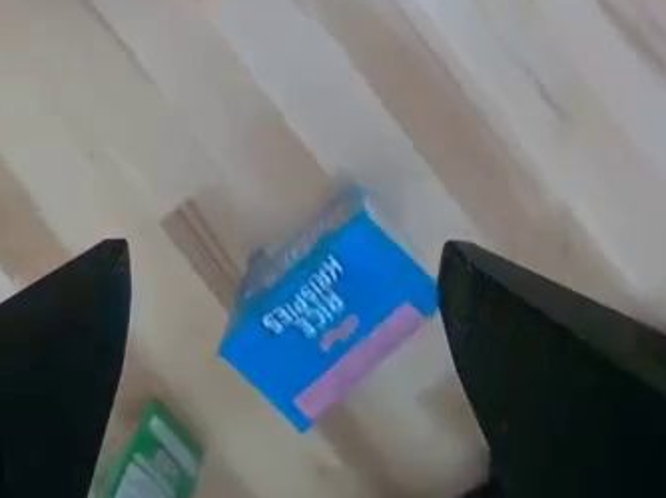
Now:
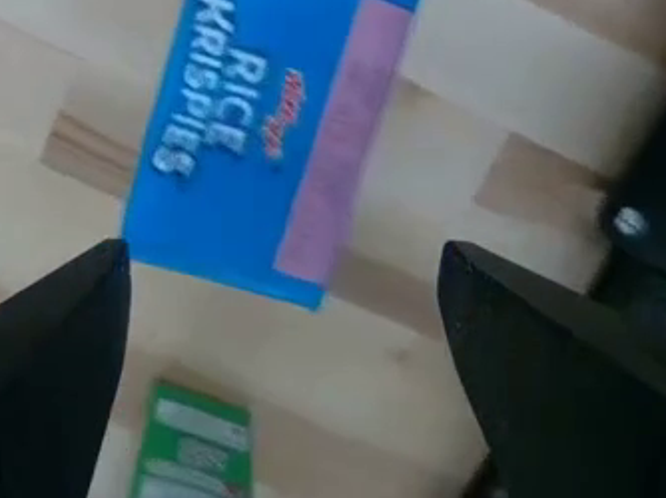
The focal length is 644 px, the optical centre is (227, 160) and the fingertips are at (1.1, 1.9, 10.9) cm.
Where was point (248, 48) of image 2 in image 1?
[338, 294]
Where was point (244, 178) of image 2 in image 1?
[309, 353]
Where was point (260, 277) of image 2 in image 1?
[283, 402]
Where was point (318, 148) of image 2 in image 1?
[347, 357]
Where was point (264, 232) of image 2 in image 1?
[298, 380]
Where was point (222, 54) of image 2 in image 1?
[324, 289]
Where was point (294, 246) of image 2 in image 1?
[309, 395]
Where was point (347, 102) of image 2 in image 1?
[372, 345]
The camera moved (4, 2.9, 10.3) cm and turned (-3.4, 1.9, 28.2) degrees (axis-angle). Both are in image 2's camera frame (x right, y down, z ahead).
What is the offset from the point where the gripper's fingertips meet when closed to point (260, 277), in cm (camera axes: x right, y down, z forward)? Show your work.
In image 1: (283, 402)
Lens distortion: small
Without the rotation = (283, 402) rotated by (3.4, -1.9, -28.2) degrees = (358, 311)
Parallax in x = 358 - 260 = 98 px
Pixels from centre = 358 - 227 = 131 px
Depth = (focal length · move right - pixels from centre · move ahead) / parallax = (644 · 4 - 131 · 10.3) / 98 = (2576 - 1349.3) / 98 = 1226.7 / 98 = 12.5 cm
Right of the camera = (x - centre x) · depth / focal length = (260 - 227) · 12.5 / 644 = 0.6 cm
Down from the camera = (y - centre y) · depth / focal length = (277 - 160) · 12.5 / 644 = 2.3 cm
Offset = (right, down, depth) - fingertips = (0.6, 2.3, 12.5) - (1.1, 1.9, 10.9) = (-0.5, 0.4, 1.6) cm
Between the fingers? maybe
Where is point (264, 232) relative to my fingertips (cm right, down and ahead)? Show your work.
In image 1: (298, 380)
Lens distortion: small
Without the rotation = (298, 380) rotated by (3.4, -1.9, -28.2) degrees = (361, 286)
Parallax in x = 361 - 264 = 97 px
Pixels from centre = 361 - 227 = 134 px
Depth = (focal length · move right - pixels from centre · move ahead) / parallax = (644 · 4 - 134 · 10.3) / 97 = (2576 - 1380.2) / 97 = 1195.8 / 97 = 12.3 cm
Right of the camera = (x - centre x) · depth / focal length = (264 - 227) · 12.3 / 644 = 0.7 cm
Down from the camera = (y - centre y) · depth / focal length = (232 - 160) · 12.3 / 644 = 1.4 cm
Offset = (right, down, depth) - fingertips = (0.7, 1.4, 12.3) - (1.1, 1.9, 10.9) = (-0.4, -0.5, 1.4) cm
Between the fingers? no
